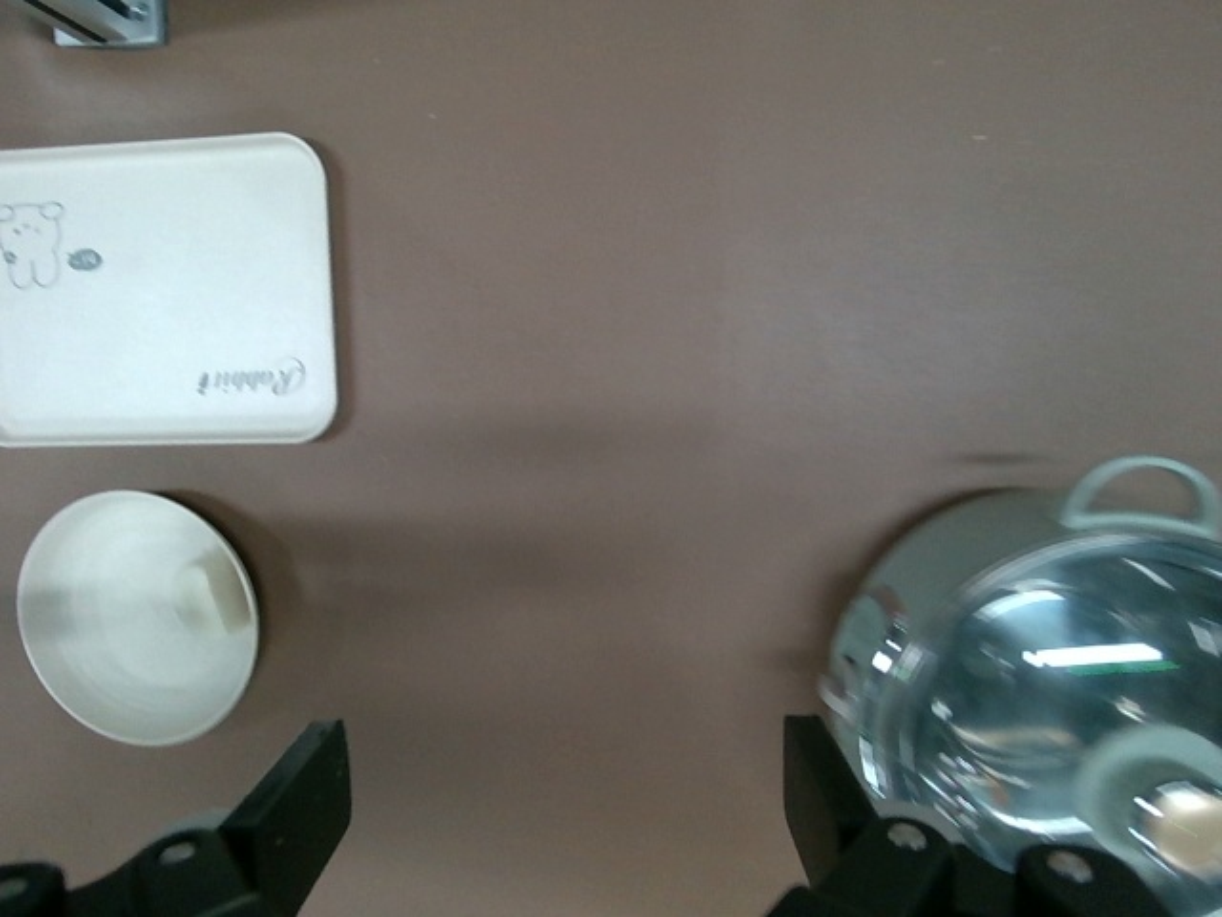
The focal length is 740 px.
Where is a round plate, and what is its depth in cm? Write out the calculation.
Position in the image: (138, 616)
Opposite edges: (137, 493), (137, 744)
Size in the image = 744 − 493 = 251 px
True size ≈ 19.8 cm
Distance from the camera = focal length × true size ÷ size in the image = 740 × 19.8 ÷ 251 = 58.4 cm
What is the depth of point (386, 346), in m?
0.536
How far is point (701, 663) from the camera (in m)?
0.528
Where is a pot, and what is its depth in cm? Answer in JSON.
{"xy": [1024, 679], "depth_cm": 46.0}
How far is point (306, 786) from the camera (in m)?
0.128
